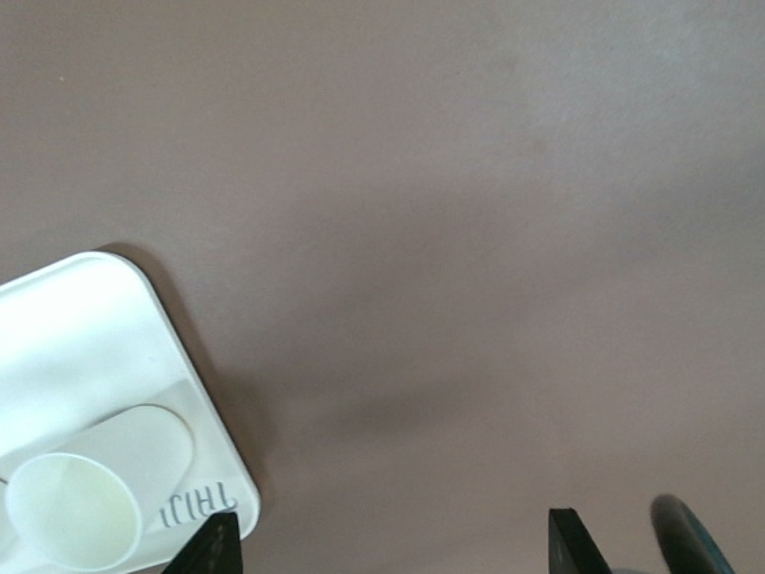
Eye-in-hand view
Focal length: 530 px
Find the distance between the cup at pixel [83, 513] and the camera.
Answer: Depth: 12.4 inches.
Relative to the gripper, is the cup at pixel [83, 513] on the left? Answer yes or no.
Answer: Yes.
